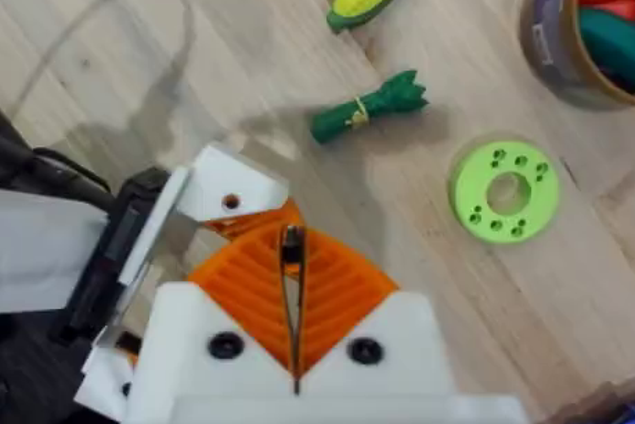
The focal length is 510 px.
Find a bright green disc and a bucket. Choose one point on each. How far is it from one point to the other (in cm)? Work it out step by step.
Bright green disc: pixel (505, 215), depth ~ 43.5 cm
Bucket: pixel (555, 49), depth ~ 36.8 cm
Gap across the image ~ 12.2 cm
Depth gap = 43.5 - 36.8 = 6.7 cm
Distance = sqrt(gap across the image**2 + depth gap**2) = sqrt(12.2**2 + 6.7**2) = 13.9 cm
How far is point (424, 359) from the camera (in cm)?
13.5
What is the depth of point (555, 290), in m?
0.463
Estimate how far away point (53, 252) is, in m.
0.247
